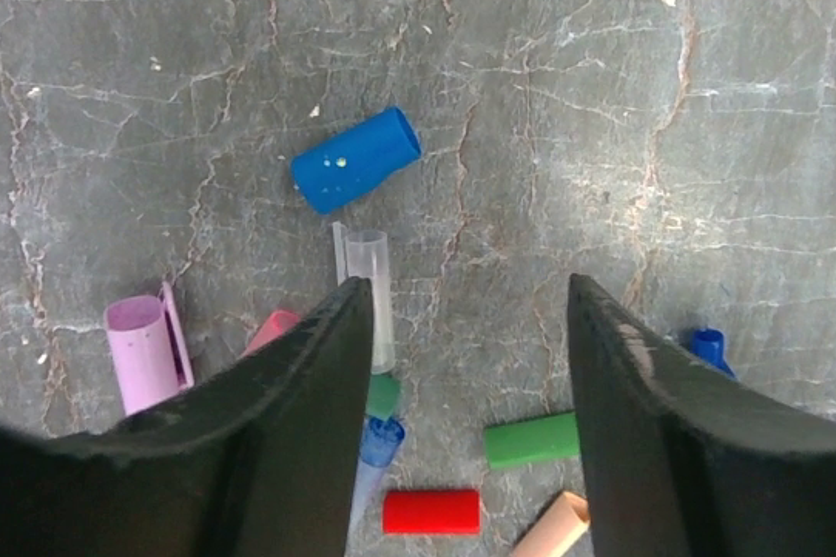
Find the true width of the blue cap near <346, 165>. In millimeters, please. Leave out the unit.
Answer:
16
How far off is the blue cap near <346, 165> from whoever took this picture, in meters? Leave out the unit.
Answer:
0.171
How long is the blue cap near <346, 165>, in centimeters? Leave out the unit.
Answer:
3.3
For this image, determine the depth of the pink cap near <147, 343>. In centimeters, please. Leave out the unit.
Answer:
17.3
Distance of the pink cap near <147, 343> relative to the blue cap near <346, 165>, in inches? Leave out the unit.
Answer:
2.8
